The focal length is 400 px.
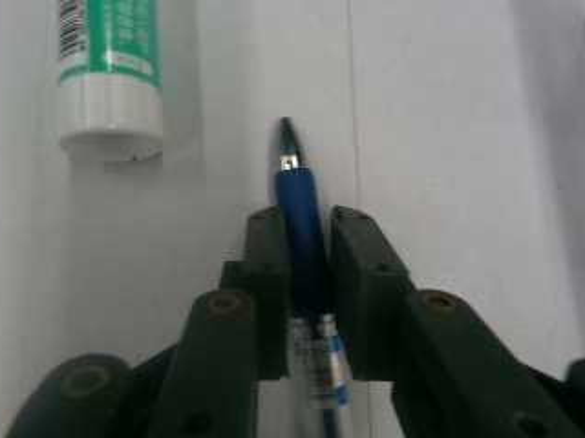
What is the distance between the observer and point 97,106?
8.9 cm

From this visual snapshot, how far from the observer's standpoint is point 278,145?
0.117m

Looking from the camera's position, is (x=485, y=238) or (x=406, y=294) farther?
(x=485, y=238)

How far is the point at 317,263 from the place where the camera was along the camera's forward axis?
0.308 ft

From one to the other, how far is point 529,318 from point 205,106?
4.39 inches

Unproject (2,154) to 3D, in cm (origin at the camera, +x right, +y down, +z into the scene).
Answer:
(-8.4, -1.9, 11.0)

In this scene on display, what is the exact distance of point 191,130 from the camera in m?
0.115

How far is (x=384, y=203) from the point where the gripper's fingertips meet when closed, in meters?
0.028

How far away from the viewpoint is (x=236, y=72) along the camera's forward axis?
12.0 centimetres

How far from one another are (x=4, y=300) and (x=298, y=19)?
119mm

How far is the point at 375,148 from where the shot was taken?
0.393 ft

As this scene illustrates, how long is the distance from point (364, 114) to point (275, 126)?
2.7cm

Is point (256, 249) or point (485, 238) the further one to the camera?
point (485, 238)

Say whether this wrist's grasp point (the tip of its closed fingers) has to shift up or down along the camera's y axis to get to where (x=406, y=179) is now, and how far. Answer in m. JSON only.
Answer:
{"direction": "up", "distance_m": 0.020}

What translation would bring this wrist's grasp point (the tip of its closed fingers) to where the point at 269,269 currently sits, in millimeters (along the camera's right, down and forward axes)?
(-7, 1, -39)

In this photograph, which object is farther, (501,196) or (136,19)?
(501,196)

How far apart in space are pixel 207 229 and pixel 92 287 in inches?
1.40

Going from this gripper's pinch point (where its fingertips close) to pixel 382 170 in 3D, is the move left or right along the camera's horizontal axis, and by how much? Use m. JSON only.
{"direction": "right", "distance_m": 0.024}

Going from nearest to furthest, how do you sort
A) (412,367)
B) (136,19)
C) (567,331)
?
1. (412,367)
2. (136,19)
3. (567,331)

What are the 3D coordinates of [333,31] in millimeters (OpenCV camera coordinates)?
(13, -58, 124)

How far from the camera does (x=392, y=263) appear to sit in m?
0.076

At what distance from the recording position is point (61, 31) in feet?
0.310

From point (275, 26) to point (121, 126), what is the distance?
6.1cm

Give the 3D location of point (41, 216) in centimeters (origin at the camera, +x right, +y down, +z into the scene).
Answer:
(-7.2, -0.1, 10.9)

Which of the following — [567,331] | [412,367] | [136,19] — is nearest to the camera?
[412,367]

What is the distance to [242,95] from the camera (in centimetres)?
11.9

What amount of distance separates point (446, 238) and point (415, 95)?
0.145ft
